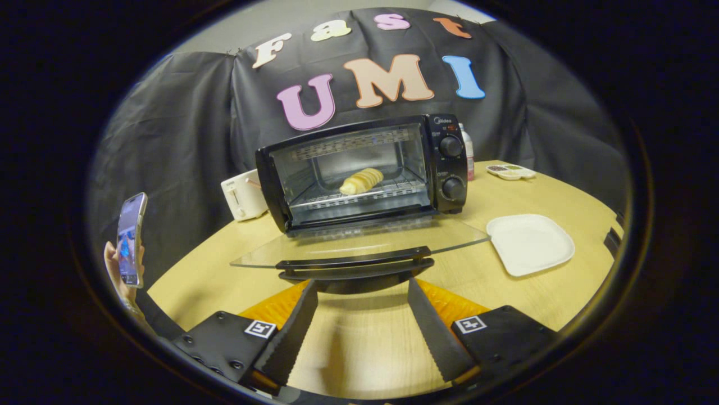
I want to know how far the oven at 362,171 is from the camera. Round it. Use a full sentence.
Answer: From the viewpoint of this photo, the oven at 362,171 is 13 inches away.
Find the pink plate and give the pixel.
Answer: I don't see the pink plate anywhere in the frame.
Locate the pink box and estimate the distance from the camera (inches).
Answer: I can't tell, because I don't see any pink box.
